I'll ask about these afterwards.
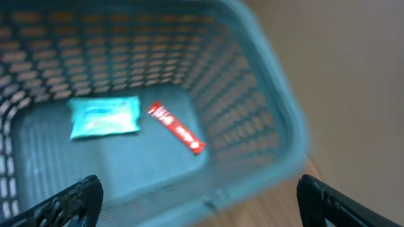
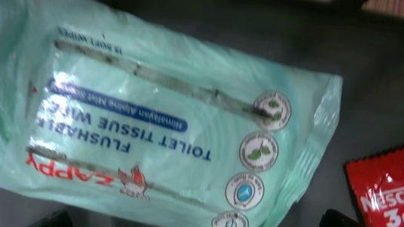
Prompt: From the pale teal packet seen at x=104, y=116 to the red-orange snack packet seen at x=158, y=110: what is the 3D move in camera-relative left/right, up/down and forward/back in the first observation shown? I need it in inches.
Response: 3.7in right, 0.5in up, 2.7in forward.

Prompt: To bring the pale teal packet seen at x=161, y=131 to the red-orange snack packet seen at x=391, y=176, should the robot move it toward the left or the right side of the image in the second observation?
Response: Right.

